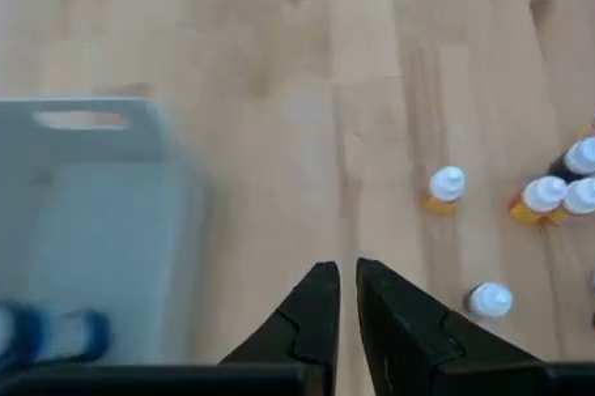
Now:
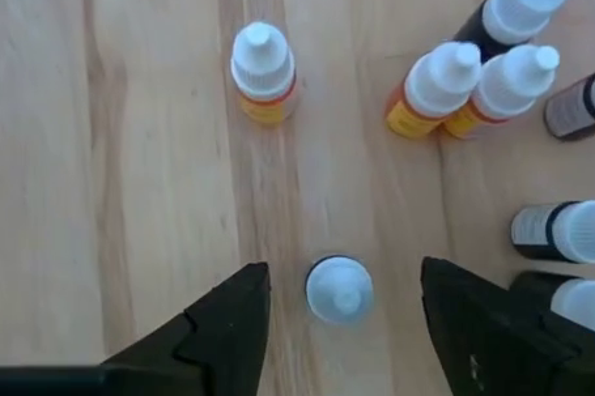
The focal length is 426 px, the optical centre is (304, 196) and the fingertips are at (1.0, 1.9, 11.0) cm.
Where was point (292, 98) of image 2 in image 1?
[459, 200]
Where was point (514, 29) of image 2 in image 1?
[583, 168]
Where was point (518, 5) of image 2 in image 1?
[583, 158]
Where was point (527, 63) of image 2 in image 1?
[590, 187]
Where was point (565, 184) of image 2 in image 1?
out of view
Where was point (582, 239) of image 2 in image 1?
out of view
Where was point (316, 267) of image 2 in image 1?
[472, 292]
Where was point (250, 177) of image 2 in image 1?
[430, 241]
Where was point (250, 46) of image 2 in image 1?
[449, 177]
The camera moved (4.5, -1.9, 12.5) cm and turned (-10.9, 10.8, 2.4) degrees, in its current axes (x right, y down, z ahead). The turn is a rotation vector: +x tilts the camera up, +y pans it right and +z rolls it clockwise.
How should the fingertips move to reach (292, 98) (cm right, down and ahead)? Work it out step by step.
In image 1: (459, 200)
Lens distortion: small
Without the rotation = (459, 200) rotated by (10.9, -10.8, -2.4) degrees = (373, 115)
Disparity in x = 373 − 292 = 81 px
Pixels from centre = 373 − 304 = 69 px
Depth = (focal length × move right − pixels from centre × move ahead) / disparity = (426 × 4.5 − 69 × 12.5) / 81 = (1917 − 862.5) / 81 = 1054.5 / 81 = 13.0 cm
Right of the camera = (x − centre x) × depth / focal length = (292 − 304) × 13.0 / 426 = -0.4 cm
Down from the camera = (y − centre y) × depth / focal length = (98 − 196) × 13.0 / 426 = -3.0 cm
Offset = (right, down, depth) − fingertips = (-0.4, -3.0, 13.0) − (1.0, 1.9, 11.0) = (-1.4, -4.9, 2.0) cm
Would closing now pinch that exact spot? no
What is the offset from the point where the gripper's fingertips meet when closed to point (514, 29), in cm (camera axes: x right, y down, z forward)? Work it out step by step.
In image 1: (583, 168)
Lens distortion: small
Without the rotation = (583, 168) rotated by (10.9, -10.8, -2.4) degrees = (483, 82)
Disparity in y = 82 − 29 = 53 px
Pixels from centre = 82 − 196 = -114 px
Depth = (focal length × move down − pixels from centre × move ahead) / disparity = (426 × (-1.9) − (-114) × 12.5) / 53 = (-809.4 − (-1425)) / 53 = 615.6 / 53 = 11.6 cm
Right of the camera ≈ 5.9 cm
Down from the camera ≈ -4.6 cm
Offset = (right, down, depth) − fingertips = (5.9, -4.6, 11.6) − (1.0, 1.9, 11.0) = (4.9, -6.5, 0.6) cm
Would closing now pinch that exact spot? no
